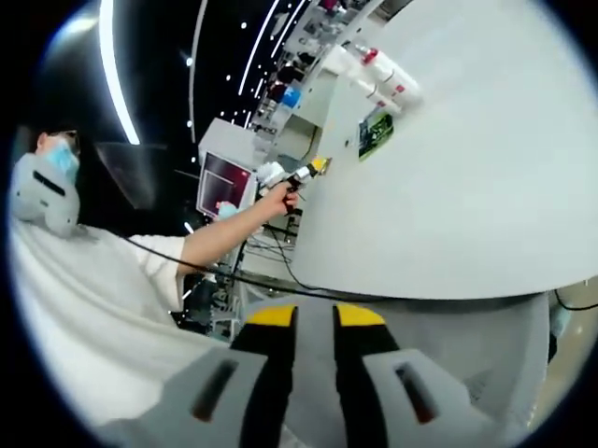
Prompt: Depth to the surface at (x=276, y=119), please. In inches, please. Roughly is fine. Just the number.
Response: 127

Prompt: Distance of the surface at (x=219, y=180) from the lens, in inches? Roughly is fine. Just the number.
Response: 30

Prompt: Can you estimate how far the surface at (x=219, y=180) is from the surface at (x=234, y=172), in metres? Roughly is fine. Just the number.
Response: 0.10

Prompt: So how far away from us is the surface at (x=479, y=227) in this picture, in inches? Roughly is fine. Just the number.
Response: 6

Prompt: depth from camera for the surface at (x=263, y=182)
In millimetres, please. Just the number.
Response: 568

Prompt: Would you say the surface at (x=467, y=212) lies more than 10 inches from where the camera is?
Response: No.

